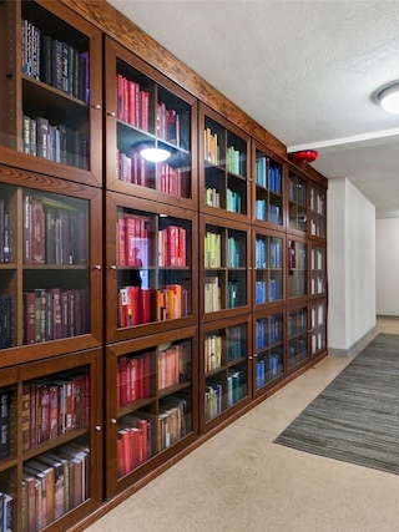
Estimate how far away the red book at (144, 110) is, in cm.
204.7
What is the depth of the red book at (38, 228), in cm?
151.4
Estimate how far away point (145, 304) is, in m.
2.01
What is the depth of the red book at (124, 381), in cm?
186.6
